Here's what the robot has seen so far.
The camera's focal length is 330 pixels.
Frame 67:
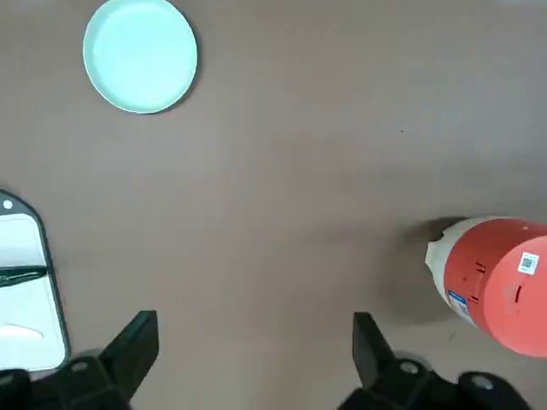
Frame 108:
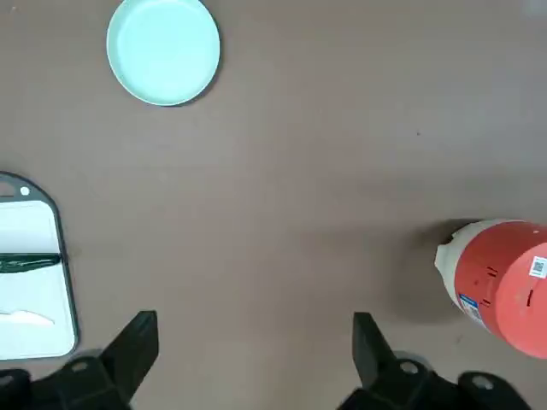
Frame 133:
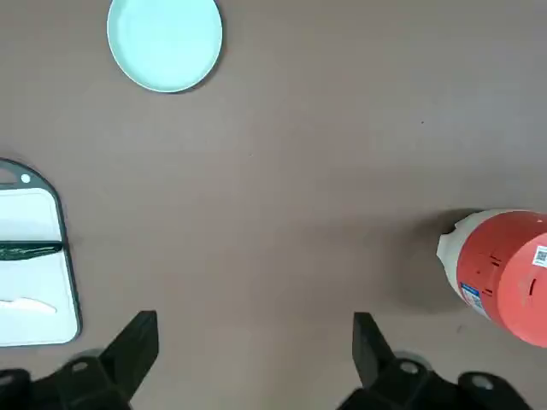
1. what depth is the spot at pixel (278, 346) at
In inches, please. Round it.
25 inches
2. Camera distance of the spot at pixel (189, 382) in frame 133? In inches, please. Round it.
26 inches
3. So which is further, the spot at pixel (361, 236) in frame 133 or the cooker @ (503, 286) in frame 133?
the spot at pixel (361, 236) in frame 133
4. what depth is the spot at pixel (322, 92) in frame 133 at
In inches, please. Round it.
22 inches
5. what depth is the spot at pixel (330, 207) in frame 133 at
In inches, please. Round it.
23 inches
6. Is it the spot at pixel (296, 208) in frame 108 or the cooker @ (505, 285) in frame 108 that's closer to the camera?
the cooker @ (505, 285) in frame 108
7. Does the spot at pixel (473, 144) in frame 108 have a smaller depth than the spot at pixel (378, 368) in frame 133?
no
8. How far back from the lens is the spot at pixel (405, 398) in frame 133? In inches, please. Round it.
3 inches
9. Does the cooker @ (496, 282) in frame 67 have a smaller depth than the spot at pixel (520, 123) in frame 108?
yes
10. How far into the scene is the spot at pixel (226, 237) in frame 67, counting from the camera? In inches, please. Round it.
23 inches
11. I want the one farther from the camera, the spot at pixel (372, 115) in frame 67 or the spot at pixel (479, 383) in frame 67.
the spot at pixel (372, 115) in frame 67
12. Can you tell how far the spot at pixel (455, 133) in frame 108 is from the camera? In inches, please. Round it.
22 inches
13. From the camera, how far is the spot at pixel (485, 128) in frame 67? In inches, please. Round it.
22 inches
